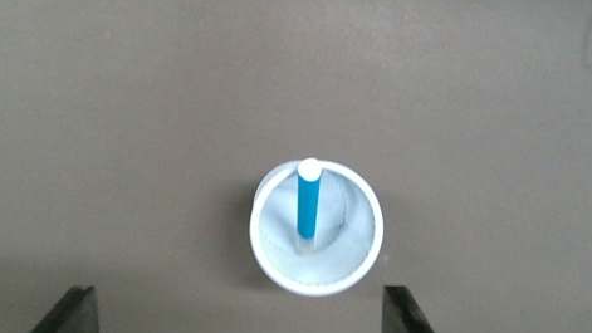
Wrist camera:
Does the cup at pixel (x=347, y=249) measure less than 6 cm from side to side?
No.
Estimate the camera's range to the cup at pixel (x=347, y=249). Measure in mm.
Close to 379 mm.
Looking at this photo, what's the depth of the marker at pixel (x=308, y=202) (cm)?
The marker at pixel (x=308, y=202) sits about 33.5 cm away.
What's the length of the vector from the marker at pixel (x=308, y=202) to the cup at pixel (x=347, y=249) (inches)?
Approximately 2.8 in.
